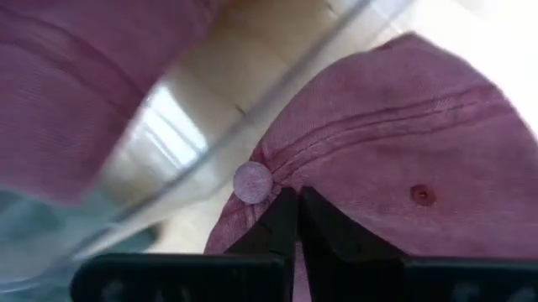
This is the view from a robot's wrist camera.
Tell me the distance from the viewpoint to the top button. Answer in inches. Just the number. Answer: 4
